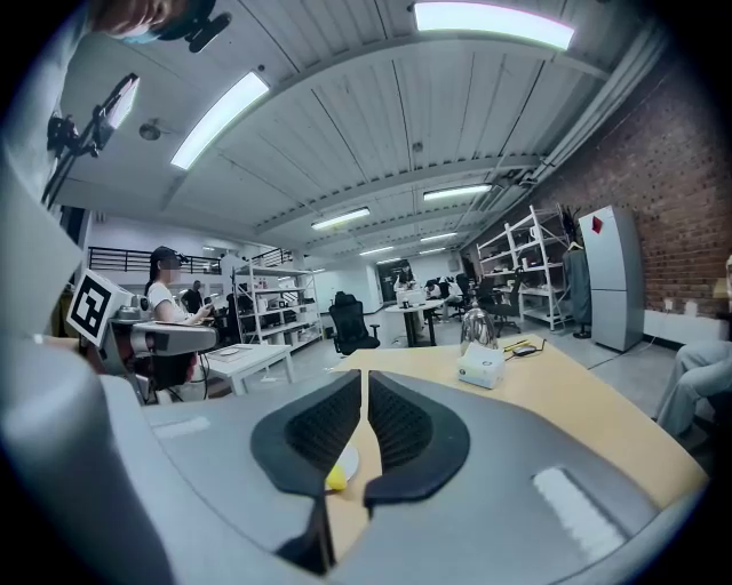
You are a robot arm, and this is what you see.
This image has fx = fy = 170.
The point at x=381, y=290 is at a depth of 5.39 m.
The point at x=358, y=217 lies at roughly 3.92 m from the camera.
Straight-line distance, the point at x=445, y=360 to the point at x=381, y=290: 4.72 m.
